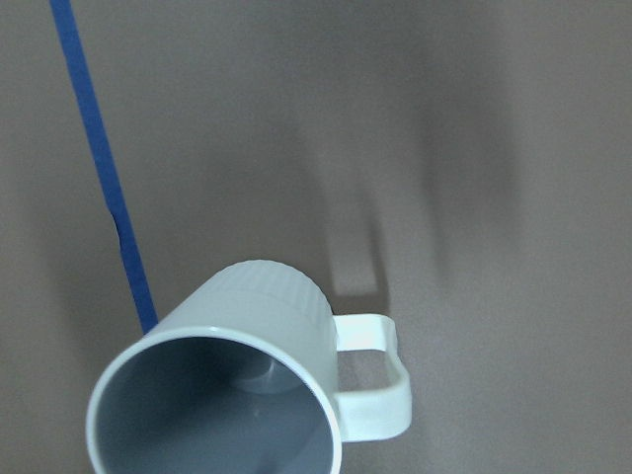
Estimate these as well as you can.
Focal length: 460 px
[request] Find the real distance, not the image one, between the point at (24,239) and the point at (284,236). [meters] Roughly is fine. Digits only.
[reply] 0.14
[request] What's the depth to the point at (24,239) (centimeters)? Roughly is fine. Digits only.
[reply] 24
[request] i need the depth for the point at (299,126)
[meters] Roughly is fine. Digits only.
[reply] 0.22
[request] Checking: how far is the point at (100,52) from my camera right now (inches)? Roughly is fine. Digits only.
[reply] 9
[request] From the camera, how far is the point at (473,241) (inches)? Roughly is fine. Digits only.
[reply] 9
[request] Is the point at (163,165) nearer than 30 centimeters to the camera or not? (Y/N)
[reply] Y
